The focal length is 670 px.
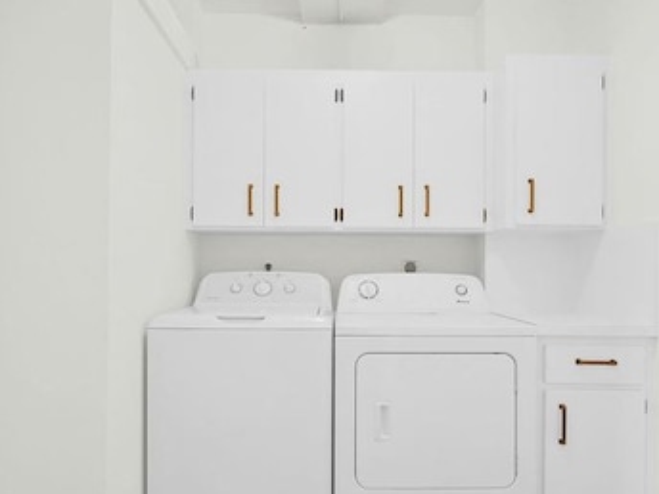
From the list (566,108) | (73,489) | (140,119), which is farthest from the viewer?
(566,108)

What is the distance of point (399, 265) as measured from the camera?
11.3 ft

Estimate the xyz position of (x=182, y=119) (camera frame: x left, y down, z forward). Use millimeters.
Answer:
(655, -568, 3036)

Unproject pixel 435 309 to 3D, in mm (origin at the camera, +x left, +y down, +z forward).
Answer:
(-507, 298, 3171)

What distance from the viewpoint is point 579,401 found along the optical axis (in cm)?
255

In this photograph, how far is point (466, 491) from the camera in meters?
2.41

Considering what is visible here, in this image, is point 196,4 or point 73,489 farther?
point 196,4

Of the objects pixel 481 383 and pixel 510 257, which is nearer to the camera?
pixel 481 383

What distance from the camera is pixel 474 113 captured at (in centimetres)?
313

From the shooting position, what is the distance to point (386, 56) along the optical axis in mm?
3515

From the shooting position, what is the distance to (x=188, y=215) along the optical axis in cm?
309

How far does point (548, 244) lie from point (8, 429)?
2.43 metres

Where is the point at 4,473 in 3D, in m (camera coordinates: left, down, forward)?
(0.97, 0.68, 2.00)

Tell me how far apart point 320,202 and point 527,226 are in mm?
939

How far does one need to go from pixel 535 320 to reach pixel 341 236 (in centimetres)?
108

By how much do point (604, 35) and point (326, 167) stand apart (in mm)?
1360

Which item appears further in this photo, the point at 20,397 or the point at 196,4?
the point at 196,4

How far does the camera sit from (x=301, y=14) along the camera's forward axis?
3.42 meters

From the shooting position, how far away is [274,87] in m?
3.12

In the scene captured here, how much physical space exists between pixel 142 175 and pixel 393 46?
169 cm

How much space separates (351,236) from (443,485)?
1429 mm

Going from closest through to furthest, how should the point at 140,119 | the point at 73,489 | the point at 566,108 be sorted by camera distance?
the point at 73,489 < the point at 140,119 < the point at 566,108

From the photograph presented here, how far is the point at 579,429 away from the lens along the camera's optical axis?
8.33 ft
